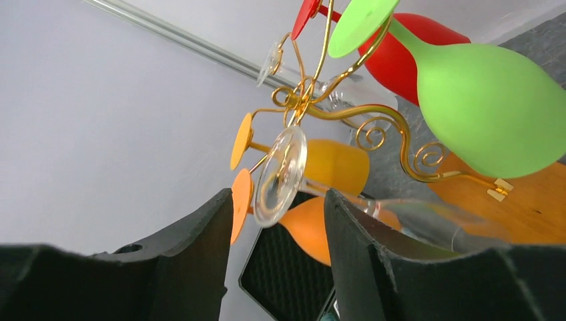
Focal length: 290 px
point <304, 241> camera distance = 291 mm.
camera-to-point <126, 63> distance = 695 mm.
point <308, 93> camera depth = 277 mm.
